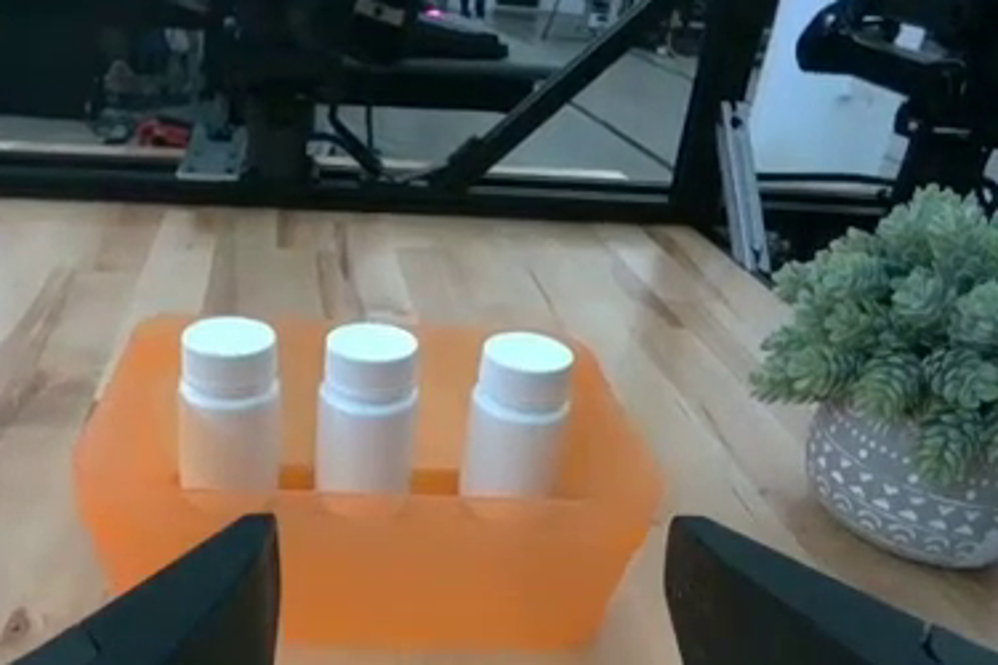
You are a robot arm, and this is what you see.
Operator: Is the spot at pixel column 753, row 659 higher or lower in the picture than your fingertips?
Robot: Lower
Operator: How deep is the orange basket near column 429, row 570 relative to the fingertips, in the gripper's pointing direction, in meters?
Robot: Approximately 0.139m
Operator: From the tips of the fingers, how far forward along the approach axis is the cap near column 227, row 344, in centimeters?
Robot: Approximately 20.5cm
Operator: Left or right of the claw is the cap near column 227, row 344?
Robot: Left
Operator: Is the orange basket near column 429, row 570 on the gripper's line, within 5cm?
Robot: Nope
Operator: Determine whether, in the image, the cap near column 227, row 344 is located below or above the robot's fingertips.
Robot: Above
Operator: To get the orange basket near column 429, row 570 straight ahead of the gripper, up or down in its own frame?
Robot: Down
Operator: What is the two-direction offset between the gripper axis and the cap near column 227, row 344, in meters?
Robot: Left 0.073m, down 0.032m
